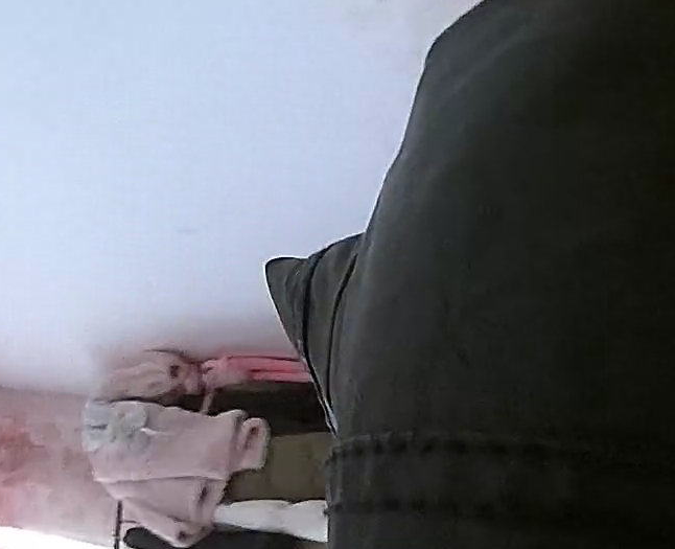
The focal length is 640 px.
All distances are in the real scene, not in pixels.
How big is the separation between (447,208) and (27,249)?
1697mm

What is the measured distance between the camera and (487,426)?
67 mm

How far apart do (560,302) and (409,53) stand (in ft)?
3.163

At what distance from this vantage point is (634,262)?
2.65 inches

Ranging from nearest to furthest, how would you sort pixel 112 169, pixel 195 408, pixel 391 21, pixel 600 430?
pixel 600 430
pixel 391 21
pixel 112 169
pixel 195 408

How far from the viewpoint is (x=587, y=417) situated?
0.063 metres

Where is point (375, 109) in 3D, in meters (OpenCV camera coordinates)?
(0.053, -0.283, 1.082)

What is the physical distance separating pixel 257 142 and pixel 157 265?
54.1cm

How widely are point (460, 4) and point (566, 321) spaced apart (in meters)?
0.902

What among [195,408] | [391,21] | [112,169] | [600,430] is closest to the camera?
[600,430]

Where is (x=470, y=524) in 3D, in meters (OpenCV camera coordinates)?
(0.014, 0.027, 0.064)

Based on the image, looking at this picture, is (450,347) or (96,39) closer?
(450,347)

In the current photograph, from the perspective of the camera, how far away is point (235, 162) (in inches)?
49.33

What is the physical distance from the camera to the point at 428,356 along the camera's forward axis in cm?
7.5

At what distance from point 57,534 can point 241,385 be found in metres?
0.986

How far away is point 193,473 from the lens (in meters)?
1.698

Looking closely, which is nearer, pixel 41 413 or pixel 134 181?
pixel 134 181

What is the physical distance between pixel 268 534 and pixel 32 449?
1.209 metres

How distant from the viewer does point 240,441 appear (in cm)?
171.6

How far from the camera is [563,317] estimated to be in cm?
6.8

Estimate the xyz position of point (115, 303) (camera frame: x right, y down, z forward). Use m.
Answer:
(-0.642, 0.055, 1.776)

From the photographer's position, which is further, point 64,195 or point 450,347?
point 64,195

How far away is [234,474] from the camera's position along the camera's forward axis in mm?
1684
